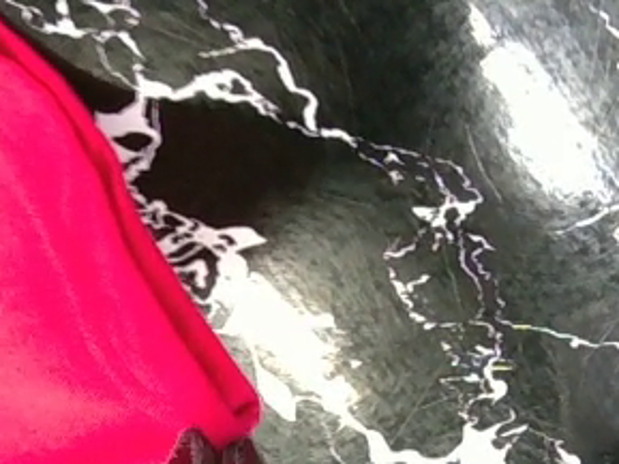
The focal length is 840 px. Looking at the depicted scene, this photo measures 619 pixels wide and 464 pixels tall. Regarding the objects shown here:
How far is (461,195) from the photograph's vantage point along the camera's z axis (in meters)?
0.18

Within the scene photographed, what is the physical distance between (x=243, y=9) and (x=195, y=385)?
0.08 meters

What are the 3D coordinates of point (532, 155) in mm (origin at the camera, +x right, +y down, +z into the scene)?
(43, -14, 171)

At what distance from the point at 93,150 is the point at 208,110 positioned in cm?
2.6

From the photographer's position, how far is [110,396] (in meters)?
0.19

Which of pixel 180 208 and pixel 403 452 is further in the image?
pixel 403 452

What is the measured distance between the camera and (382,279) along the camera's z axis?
0.18 meters

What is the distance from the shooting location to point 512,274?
0.599 ft

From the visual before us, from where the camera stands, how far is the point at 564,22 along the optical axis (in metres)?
0.16

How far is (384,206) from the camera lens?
0.18 metres

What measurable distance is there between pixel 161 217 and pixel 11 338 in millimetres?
49

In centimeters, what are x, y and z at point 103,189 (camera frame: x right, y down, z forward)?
(-4.3, -0.9, 17.5)

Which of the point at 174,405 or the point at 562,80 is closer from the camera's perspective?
the point at 562,80

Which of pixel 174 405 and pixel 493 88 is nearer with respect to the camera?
pixel 493 88

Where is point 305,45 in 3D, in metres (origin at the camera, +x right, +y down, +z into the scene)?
(-0.001, -0.035, 0.165)

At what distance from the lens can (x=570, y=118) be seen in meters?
0.17

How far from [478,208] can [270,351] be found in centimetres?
5.7

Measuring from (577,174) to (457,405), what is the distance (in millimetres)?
60

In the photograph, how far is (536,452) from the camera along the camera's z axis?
20.2 centimetres

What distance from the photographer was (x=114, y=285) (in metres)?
0.18

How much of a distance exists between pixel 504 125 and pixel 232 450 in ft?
0.27
